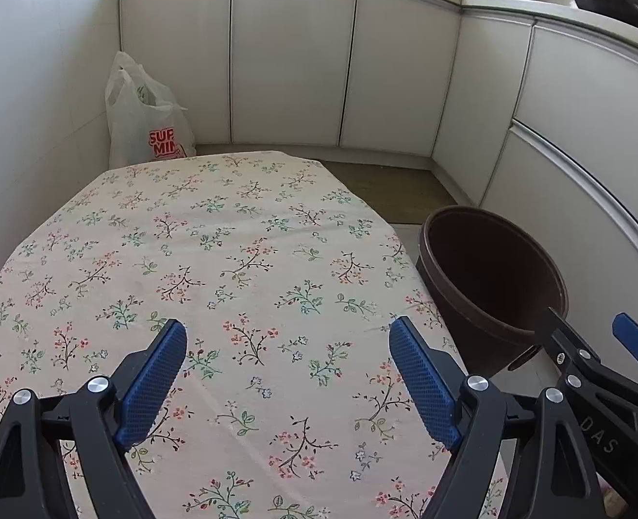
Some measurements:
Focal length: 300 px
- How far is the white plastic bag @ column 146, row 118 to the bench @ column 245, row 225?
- The distance separating the white plastic bag @ column 146, row 118 and the bench @ column 245, row 225 is roughly 625 millimeters.
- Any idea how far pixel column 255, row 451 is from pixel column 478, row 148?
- Going straight from pixel column 255, row 451 to pixel column 478, row 148 covers 998 millimeters.
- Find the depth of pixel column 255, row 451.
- The image puts pixel column 255, row 451 at a depth of 199 millimeters.
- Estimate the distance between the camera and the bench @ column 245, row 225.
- The depth of the bench @ column 245, row 225 is 397 millimeters.
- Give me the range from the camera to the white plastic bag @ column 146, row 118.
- In this image, the depth of the white plastic bag @ column 146, row 118 is roughly 702 millimeters.
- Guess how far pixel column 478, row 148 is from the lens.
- The camera is separated from pixel column 478, row 148 by 836 millimeters.
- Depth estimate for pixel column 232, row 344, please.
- Pixel column 232, row 344 sits 268 millimeters from the camera.
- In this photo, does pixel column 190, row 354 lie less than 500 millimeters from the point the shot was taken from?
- Yep
